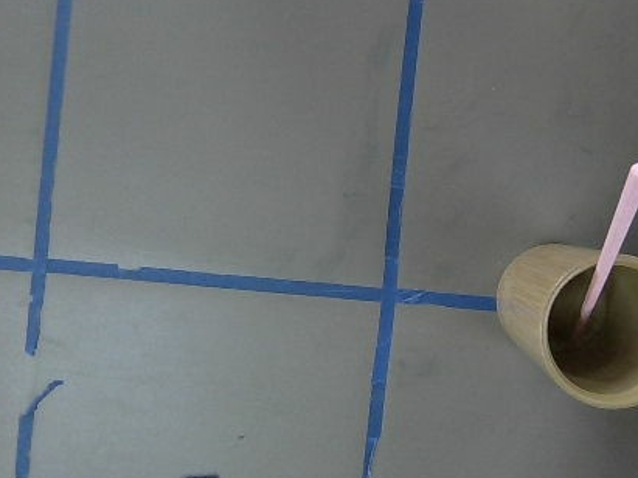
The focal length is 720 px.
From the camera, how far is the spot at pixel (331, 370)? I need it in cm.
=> 50.9 cm
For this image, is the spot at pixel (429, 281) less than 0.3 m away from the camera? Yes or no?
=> no
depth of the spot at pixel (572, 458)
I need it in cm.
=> 50.0 cm
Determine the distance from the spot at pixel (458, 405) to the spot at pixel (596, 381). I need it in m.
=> 0.120 m
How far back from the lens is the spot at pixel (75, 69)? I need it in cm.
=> 51.3 cm
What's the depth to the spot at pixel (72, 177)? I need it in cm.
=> 51.7 cm
